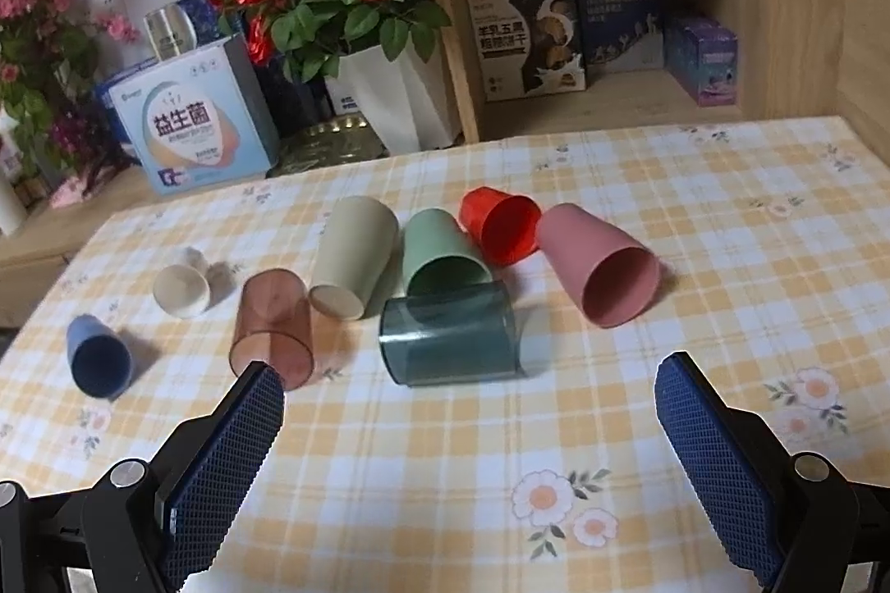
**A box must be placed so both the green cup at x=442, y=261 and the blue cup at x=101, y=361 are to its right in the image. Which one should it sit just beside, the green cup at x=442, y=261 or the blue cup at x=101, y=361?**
The blue cup

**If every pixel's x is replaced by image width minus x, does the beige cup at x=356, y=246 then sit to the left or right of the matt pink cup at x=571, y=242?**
Right

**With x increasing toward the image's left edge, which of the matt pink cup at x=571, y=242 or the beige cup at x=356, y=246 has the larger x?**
The beige cup

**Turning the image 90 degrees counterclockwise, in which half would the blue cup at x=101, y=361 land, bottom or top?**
Bottom

